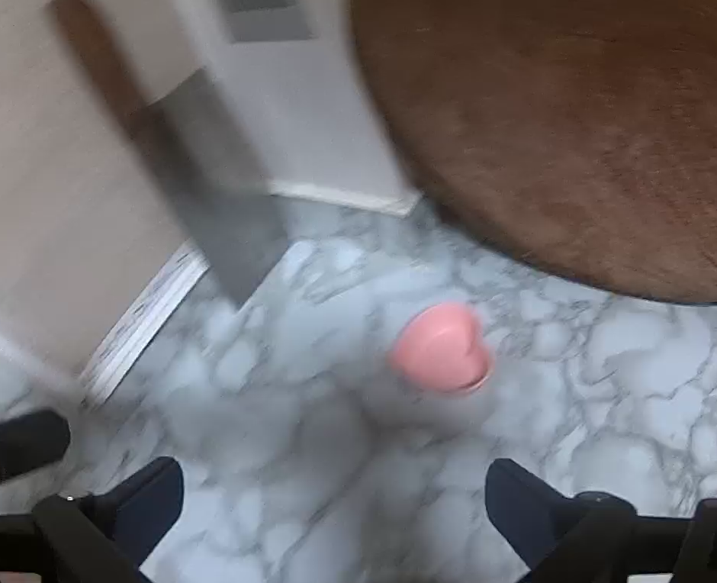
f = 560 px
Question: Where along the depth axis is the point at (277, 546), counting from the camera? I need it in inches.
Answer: 13.2 in.

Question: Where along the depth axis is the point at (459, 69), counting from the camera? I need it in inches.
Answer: 12.1 in.

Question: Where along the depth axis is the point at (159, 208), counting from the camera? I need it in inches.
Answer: 16.4 in.

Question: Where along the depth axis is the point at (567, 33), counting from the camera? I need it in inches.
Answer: 10.3 in.

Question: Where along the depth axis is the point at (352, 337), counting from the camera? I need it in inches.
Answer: 17.2 in.

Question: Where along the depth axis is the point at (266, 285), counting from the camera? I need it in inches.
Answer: 19.6 in.

